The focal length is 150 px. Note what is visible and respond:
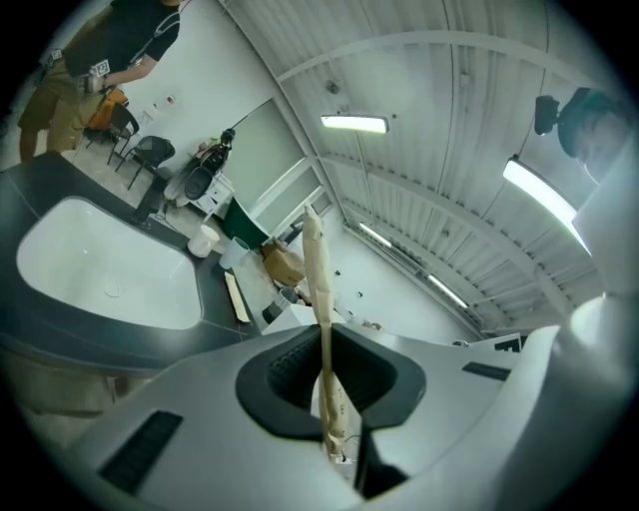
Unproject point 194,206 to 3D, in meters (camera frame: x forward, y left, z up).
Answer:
(2.293, 2.383, 0.873)

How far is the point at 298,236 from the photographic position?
193.60 inches

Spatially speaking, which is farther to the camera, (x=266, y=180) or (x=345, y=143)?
(x=266, y=180)

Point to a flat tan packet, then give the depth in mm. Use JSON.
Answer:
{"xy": [316, 275], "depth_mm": 106}

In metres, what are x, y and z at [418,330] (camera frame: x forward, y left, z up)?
(3.849, -2.964, -2.389)

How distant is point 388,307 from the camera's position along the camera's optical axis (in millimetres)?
4406

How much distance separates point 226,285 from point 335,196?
474.2 cm

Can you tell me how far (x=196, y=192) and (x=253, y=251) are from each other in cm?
187.6

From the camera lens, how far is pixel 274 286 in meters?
2.770

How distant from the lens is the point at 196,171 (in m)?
1.494

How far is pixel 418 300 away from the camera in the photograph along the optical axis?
415.5cm

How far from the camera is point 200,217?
2.246m

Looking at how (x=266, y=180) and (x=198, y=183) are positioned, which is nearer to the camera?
(x=198, y=183)

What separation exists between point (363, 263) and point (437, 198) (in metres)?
3.616

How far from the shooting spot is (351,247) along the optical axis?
18.407 feet

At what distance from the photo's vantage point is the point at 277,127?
256.8 cm

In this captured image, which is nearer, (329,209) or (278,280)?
(278,280)

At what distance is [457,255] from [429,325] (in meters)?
2.662
